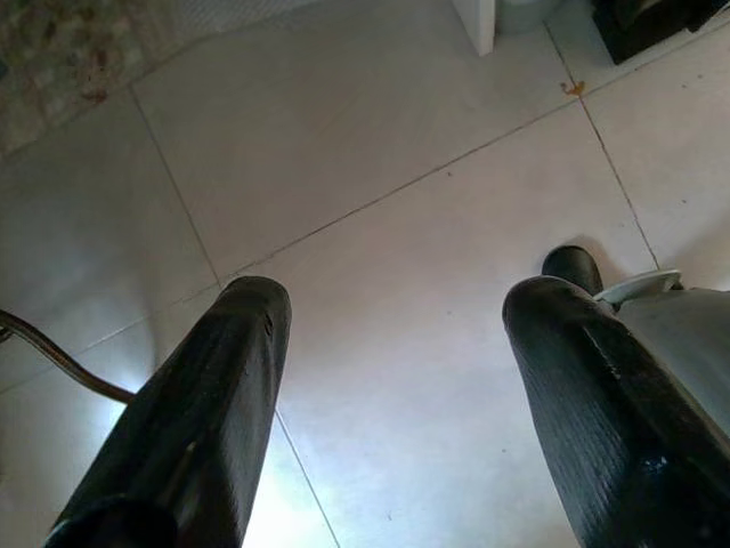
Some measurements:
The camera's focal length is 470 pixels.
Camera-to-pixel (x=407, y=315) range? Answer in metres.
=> 0.653
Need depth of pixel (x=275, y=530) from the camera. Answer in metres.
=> 0.742
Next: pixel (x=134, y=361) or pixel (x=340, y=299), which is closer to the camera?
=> pixel (x=340, y=299)
